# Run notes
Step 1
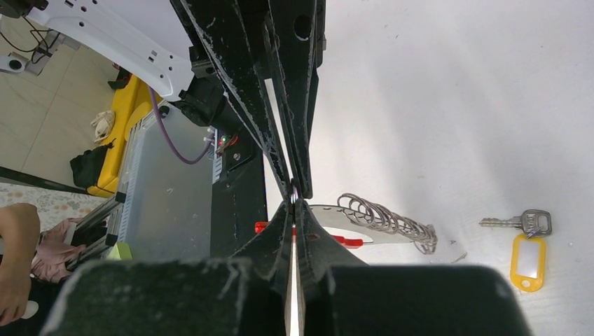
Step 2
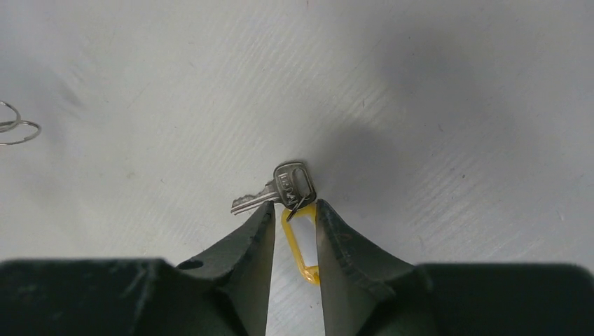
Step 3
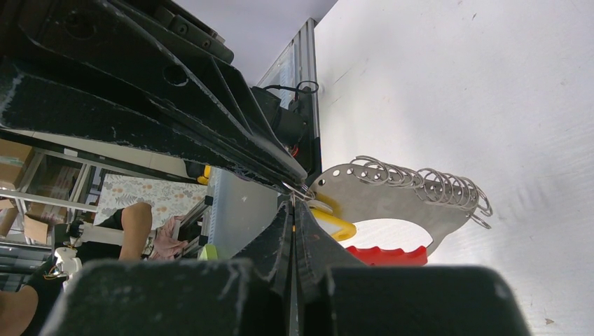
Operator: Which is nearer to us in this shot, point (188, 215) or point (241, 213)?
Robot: point (241, 213)
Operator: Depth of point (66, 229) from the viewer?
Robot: around 100.4 centimeters
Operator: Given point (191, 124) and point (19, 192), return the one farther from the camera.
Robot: point (19, 192)
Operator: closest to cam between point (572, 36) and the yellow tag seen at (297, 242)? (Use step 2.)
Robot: point (572, 36)
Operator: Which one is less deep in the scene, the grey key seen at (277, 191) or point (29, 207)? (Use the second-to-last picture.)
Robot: the grey key seen at (277, 191)
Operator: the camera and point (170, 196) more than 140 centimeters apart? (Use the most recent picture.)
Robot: yes
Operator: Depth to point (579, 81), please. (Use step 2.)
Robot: around 11.7 centimeters
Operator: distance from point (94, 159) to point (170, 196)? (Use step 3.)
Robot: around 68.3 centimeters
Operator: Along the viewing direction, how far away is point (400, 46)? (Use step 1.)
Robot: around 43.2 centimeters
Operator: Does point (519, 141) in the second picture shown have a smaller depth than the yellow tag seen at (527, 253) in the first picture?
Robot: yes
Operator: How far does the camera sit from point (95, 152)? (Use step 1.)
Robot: around 233.9 centimeters
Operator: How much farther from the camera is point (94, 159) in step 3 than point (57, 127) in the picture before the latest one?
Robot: 230.2 centimeters
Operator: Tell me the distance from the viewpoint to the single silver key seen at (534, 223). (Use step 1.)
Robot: around 26.0 centimeters
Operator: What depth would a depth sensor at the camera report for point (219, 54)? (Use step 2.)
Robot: around 15.8 centimeters
